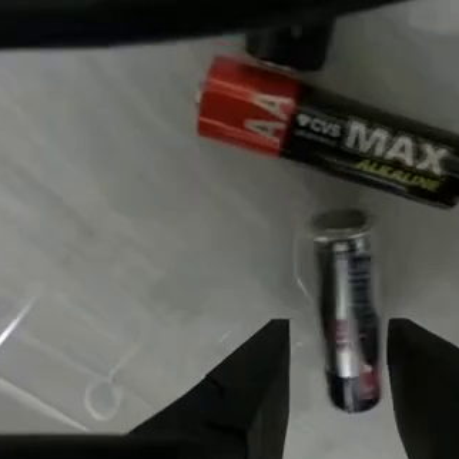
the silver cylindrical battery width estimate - 0.012 meters
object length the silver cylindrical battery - 0.045 meters
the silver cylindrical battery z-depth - 0.090 meters
